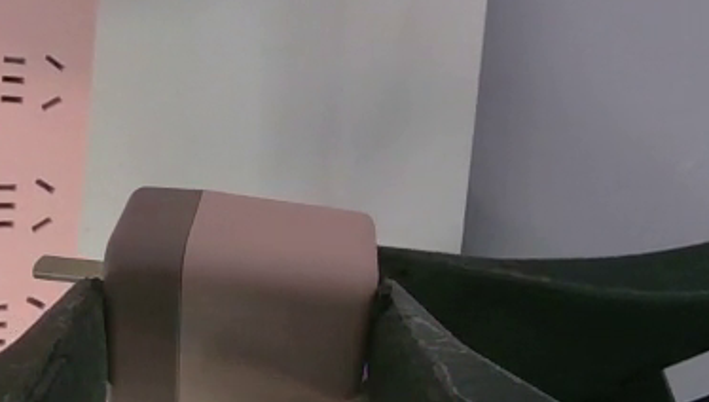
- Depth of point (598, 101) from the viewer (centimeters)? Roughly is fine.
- Maybe 71 cm.
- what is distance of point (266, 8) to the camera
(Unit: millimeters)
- 419 mm from the camera.
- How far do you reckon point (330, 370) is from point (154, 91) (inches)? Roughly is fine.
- ~10 in
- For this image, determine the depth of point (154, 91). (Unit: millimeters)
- It's 356 mm away.
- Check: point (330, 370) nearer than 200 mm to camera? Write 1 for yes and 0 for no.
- 1
